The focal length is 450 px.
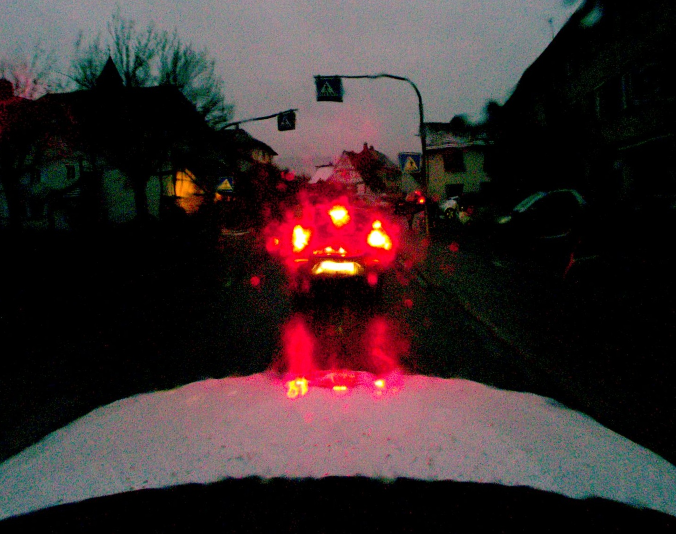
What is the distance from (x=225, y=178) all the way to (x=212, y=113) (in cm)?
914

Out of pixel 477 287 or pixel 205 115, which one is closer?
pixel 477 287

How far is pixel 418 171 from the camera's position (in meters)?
16.8

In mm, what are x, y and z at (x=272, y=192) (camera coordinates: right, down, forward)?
(-4928, -5551, 33422)

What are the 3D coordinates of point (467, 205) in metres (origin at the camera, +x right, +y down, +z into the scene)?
(6.12, -2.87, 21.33)

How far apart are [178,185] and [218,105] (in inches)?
628

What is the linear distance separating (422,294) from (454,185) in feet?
116

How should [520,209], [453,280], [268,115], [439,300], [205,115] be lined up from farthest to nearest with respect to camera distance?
[268,115] > [205,115] > [520,209] > [453,280] > [439,300]

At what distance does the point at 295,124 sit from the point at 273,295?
17724mm

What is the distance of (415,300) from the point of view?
716 cm

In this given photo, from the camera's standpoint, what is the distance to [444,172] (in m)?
40.8

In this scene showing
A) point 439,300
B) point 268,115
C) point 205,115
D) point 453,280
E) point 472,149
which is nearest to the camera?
point 439,300

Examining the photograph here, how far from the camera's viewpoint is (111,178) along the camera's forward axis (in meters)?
29.0

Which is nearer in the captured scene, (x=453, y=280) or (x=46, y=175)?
(x=453, y=280)

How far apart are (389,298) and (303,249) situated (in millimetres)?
1557

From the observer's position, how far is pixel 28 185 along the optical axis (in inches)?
1177

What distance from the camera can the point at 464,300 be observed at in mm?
6945

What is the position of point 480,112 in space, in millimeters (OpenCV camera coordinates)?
(13990, -14919, 43217)

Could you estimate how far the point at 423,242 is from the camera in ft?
50.1

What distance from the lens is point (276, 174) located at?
34.2m

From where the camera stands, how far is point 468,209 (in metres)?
21.3

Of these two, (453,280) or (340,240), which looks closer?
(340,240)

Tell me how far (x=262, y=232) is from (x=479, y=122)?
2781 cm
